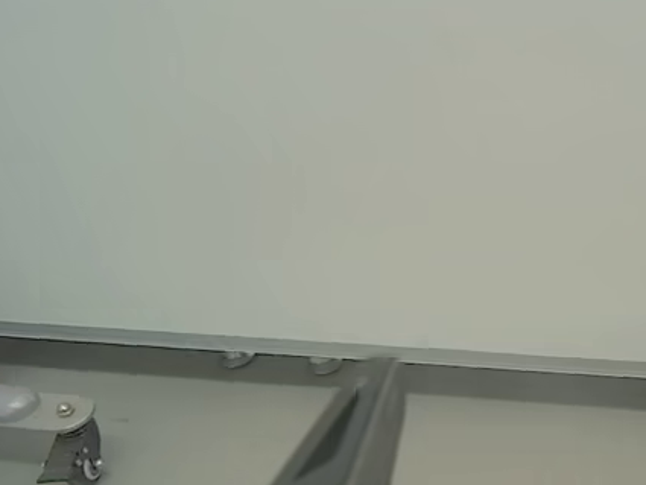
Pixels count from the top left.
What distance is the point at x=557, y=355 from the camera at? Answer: Close to 26.1 in.
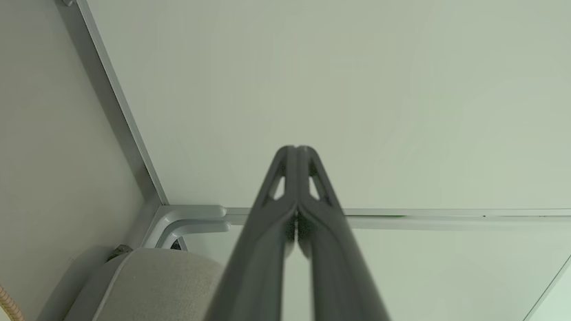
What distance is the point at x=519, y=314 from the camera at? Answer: Close to 41.1 in.
